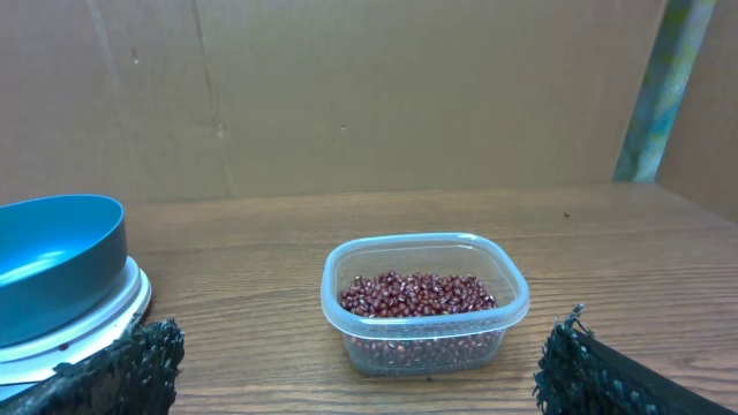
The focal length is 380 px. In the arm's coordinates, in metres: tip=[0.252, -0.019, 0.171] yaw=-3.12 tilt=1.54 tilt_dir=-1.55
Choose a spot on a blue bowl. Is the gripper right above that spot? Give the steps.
Blue bowl: at (62, 231)
Spot straight below the gripper: below the image
Gap right in the image ≈ -0.318 m
Gap up in the image ≈ 0.260 m
Image right, in the arm's axes = (cos(yaw), sin(yaw)) = (cos(-3.12), sin(-3.12)) = (-1.000, -0.022)
Image up, in the arm's axes = (-sin(yaw), cos(yaw)) = (0.022, -1.000)
Move = gap right · image right + gap up · image up = -0.318 · (-1.000, -0.022) + 0.260 · (0.022, -1.000) = (0.324, -0.253) m
Goal = tip + move = (0.252, -0.019) + (0.324, -0.253) = (0.576, -0.272) m
Length of the move = √(0.324² + (-0.253)²) = 0.411 m
Lined up (within 0.02 m)? 0.411 ≥ 0.02, so no
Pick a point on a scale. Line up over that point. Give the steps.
Scale: at (70, 344)
Spot straight below the gripper: below the image
Gap right in the image ≈ -0.248 m
Gap up in the image ≈ 0.150 m
Image right, in the arm's axes = (cos(yaw), sin(yaw)) = (cos(-3.12), sin(-3.12)) = (-1.000, -0.022)
Image up, in the arm's axes = (-sin(yaw), cos(yaw)) = (0.022, -1.000)
Move = gap right · image right + gap up · image up = -0.248 · (-1.000, -0.022) + 0.150 · (0.022, -1.000) = (0.251, -0.145) m
Goal = tip + move = (0.252, -0.019) + (0.251, -0.145) = (0.503, -0.164) m
Length of the move = √(0.251² + (-0.145)²) = 0.290 m
Lined up already (within 0.02 m)? 0.290 ≥ 0.02, so no
